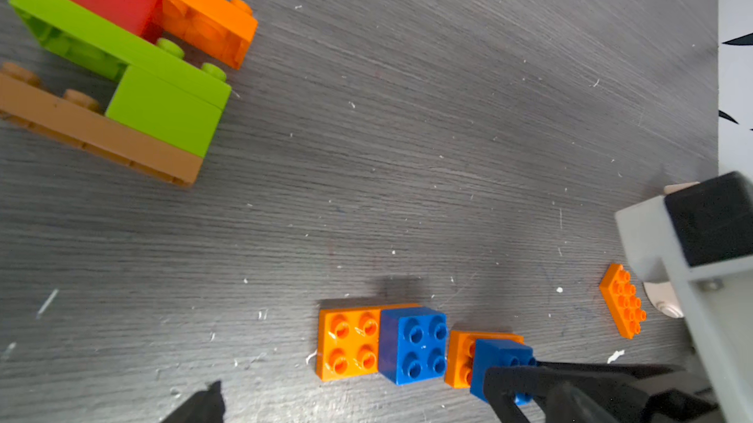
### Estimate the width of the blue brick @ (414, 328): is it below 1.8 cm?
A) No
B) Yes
A)

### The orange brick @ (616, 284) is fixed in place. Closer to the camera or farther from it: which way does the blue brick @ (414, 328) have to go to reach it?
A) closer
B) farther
B)

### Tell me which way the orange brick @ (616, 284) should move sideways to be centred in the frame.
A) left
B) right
A)

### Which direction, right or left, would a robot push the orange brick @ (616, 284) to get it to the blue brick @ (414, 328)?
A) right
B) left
B)

